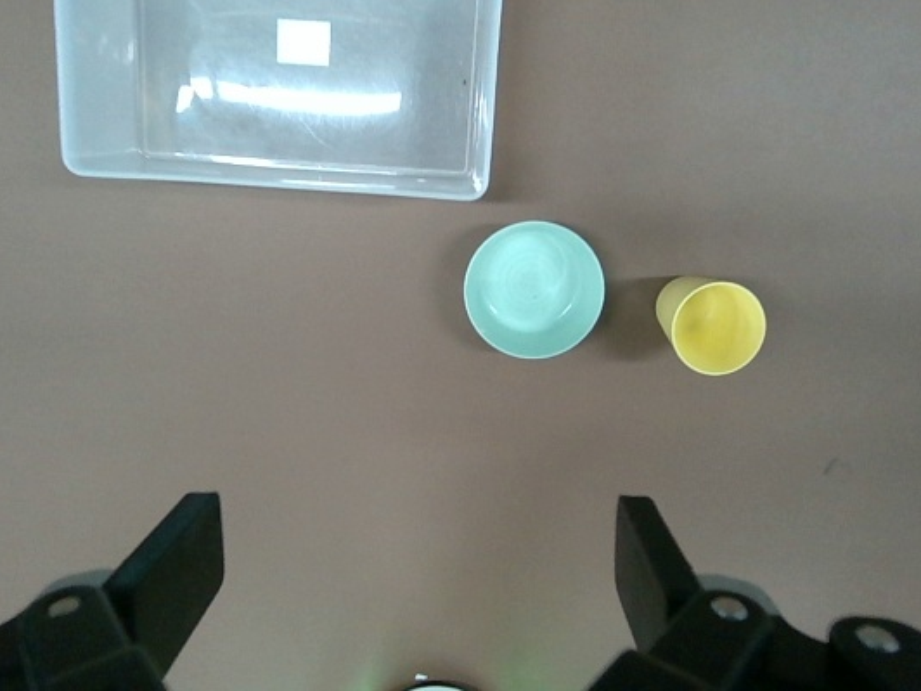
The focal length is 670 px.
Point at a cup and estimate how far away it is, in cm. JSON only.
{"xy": [710, 319], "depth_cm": 61.1}
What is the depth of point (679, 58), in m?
0.575
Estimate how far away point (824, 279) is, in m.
0.613
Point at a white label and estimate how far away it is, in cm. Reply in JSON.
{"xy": [303, 40], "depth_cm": 57.4}
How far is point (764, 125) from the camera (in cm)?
58.6
